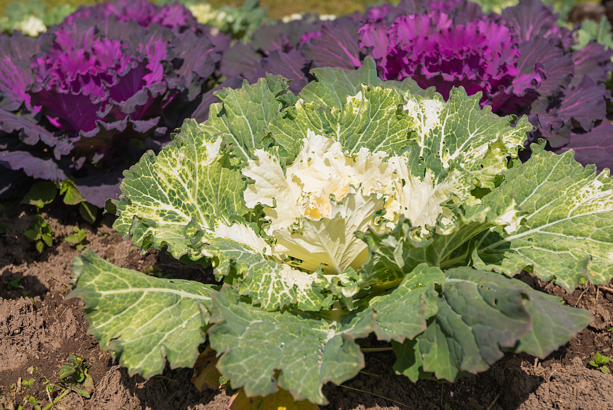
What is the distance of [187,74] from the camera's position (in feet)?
11.8

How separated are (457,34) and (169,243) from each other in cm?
215

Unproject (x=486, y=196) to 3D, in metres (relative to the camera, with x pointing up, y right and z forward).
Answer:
(0.04, 0.82, 2.28)

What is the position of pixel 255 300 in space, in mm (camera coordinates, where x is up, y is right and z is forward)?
(-362, -194, 1920)

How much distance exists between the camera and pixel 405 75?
301 centimetres

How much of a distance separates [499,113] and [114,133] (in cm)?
234

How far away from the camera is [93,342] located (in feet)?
8.45

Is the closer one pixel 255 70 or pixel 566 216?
pixel 566 216

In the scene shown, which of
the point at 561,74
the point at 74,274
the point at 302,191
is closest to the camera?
the point at 74,274

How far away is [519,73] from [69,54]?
278 centimetres

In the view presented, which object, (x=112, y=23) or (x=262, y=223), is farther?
(x=112, y=23)

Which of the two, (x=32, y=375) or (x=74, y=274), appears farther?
(x=32, y=375)

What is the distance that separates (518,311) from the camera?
1.60m

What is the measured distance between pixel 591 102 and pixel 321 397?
2.67m

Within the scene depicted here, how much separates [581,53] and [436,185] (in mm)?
2631

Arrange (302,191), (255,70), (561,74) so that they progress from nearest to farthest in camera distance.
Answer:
(302,191)
(561,74)
(255,70)

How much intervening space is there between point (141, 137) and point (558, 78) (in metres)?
2.64

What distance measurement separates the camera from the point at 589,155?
300 centimetres

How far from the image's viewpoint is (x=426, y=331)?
1.81 m

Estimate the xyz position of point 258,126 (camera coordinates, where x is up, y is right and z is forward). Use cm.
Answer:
(38, -23, 250)

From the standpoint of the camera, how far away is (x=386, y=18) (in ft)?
13.0

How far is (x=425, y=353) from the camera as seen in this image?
1764mm

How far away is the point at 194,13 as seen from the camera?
6140 mm
